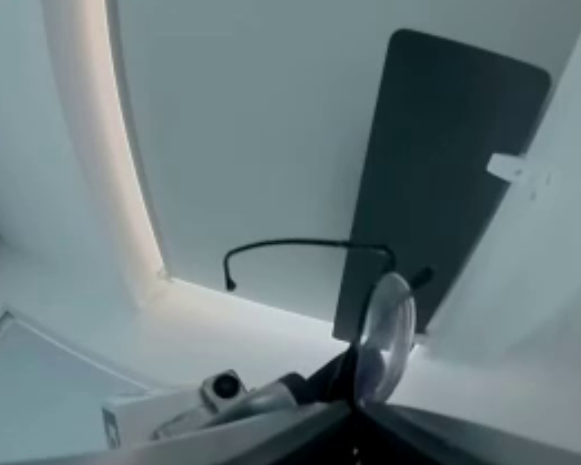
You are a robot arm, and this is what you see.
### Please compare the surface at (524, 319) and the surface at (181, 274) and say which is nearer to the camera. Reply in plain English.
The surface at (524, 319) is in front.

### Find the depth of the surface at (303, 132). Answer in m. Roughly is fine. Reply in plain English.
0.73 m from the camera.

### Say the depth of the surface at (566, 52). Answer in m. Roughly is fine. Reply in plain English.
Maybe 0.41 m.

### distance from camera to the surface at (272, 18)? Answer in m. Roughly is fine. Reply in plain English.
Estimated at 0.60 m.

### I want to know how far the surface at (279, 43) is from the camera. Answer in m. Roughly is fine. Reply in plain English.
Maybe 0.63 m.

